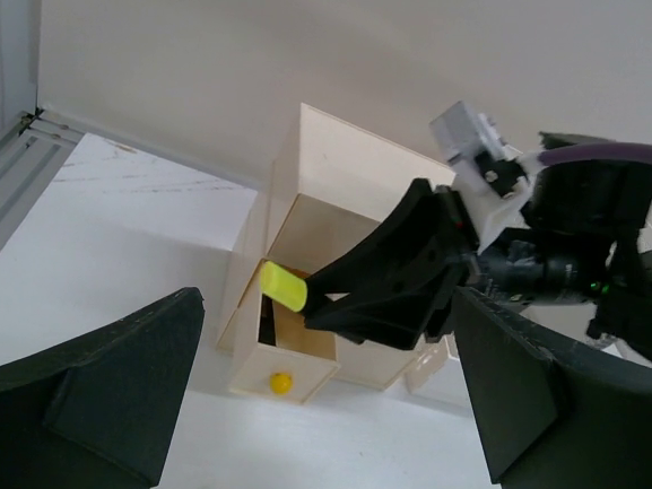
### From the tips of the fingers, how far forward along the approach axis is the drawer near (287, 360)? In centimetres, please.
I'd say 7.3cm.

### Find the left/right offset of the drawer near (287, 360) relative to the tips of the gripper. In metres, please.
0.037m to the left or so.

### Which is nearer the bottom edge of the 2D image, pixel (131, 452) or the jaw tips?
Pixel (131, 452) is closer to the bottom edge than the jaw tips.

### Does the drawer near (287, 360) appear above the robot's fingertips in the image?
No.

